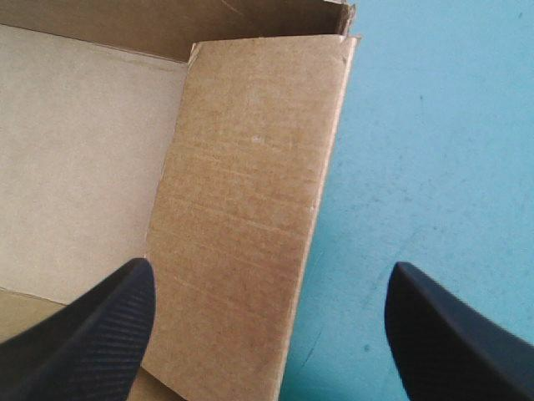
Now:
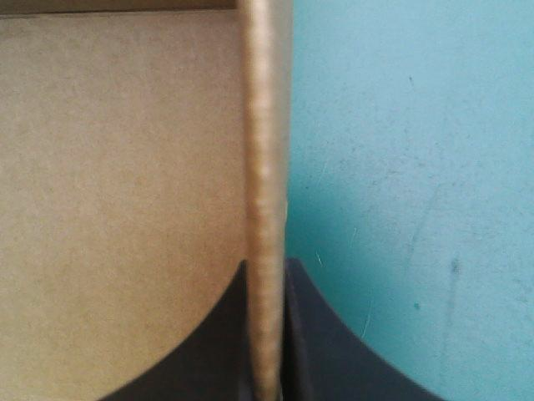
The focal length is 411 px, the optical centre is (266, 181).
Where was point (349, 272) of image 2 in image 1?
[304, 298]
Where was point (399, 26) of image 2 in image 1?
[424, 30]
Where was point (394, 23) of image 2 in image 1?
[419, 26]
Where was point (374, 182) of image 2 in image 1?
[353, 206]
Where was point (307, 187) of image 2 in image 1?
hidden
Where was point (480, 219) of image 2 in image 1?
[451, 271]
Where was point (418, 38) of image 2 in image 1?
[441, 51]
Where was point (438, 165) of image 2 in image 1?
[424, 204]
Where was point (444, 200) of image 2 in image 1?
[421, 243]
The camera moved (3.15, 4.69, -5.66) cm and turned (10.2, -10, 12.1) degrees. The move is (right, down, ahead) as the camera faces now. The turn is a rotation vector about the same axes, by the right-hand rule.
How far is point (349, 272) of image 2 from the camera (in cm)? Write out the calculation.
In image 1: (304, 298)
Lens distortion: small
Without the rotation = (304, 298) rotated by (-10.2, 10, -12.1) degrees = (418, 368)
Shift in y = 368 − 272 = 96 px
Pixels from centre = 368 − 181 = 187 px
Depth = (focal length × move down − pixels from centre × move ahead) / shift = (411 × 4.69 − 187 × (-5.66)) / 96 = (1927.59 − (-1058.42)) / 96 = 2986.01 / 96 = 31.1 cm
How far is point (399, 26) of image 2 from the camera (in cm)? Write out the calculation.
In image 1: (424, 30)
Lens distortion: small
Without the rotation = (424, 30) rotated by (-10.2, 10, -12.1) degrees = (471, 63)
Shift in x = 471 − 399 = 72 px
Pixels from centre = 471 − 266 = 205 px
Depth = (focal length × move right − pixels from centre × move ahead) / shift = (411 × 3.15 − 205 × (-5.66)) / 72 = (1294.65 − (-1160.3)) / 72 = 2454.95 / 72 = 34.1 cm
